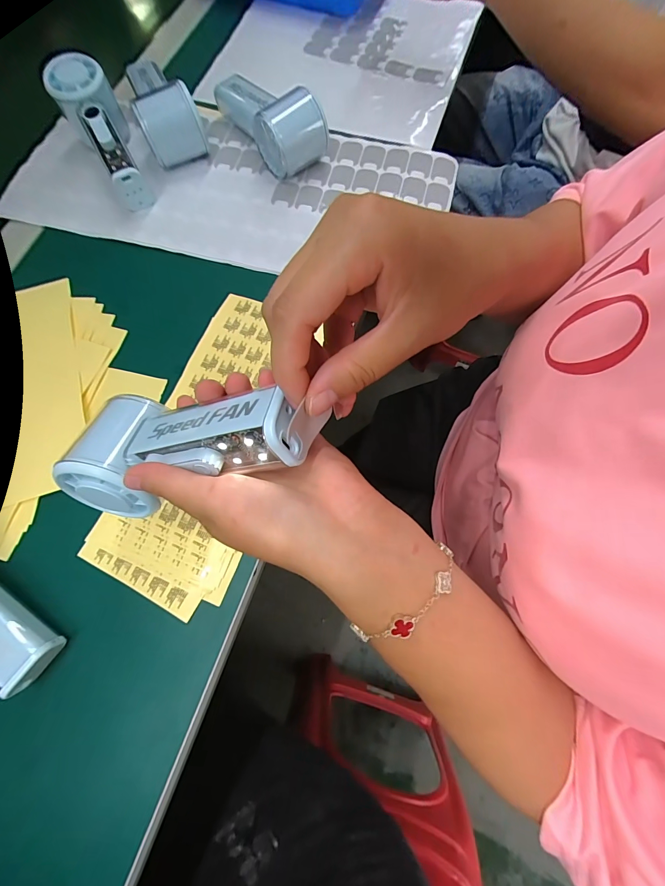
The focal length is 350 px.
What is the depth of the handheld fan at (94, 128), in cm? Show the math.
Edges: (56, 55), (155, 202)
Actual span ≈ 18.7 cm
Apparent span = √((155 − 56)² + (202 − 55)²) = 177 px
Depth = focal length × actual span / apparent span = 350 × 18.7 / 177 = 37.0 cm
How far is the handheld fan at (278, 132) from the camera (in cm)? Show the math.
Edges: (234, 74), (312, 165)
Actual span ≈ 12.7 cm
Apparent span = √((312 − 234)² + (165 − 74)²) = 120 px
Depth = focal length × actual span / apparent span = 350 × 12.7 / 120 = 37.0 cm
